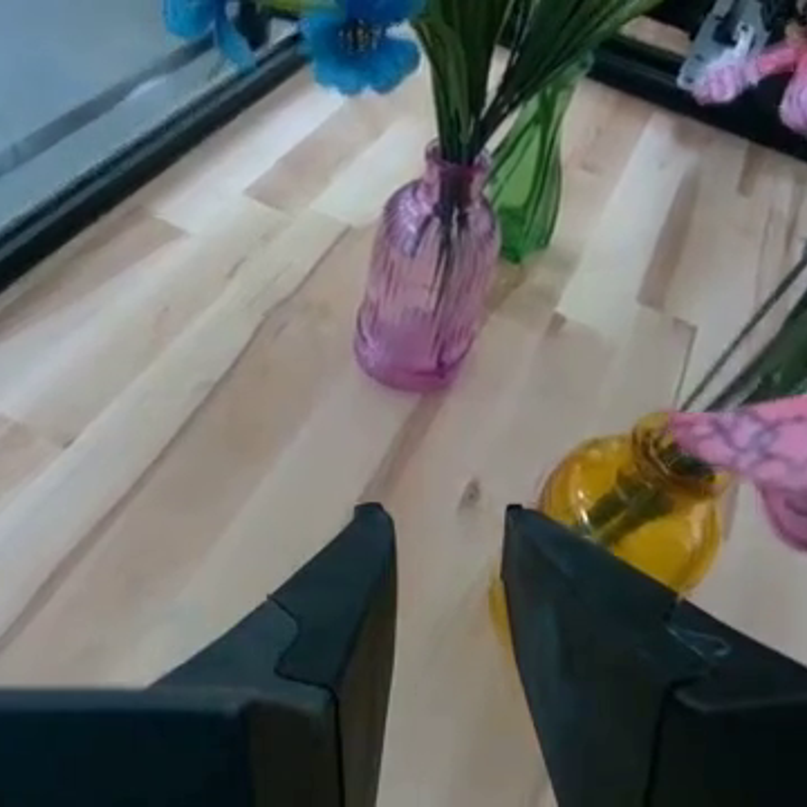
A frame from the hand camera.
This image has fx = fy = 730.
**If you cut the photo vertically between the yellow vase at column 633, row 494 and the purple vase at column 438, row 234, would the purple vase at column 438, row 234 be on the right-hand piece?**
no

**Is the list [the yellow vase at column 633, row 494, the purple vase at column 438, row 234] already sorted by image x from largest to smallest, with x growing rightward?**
yes

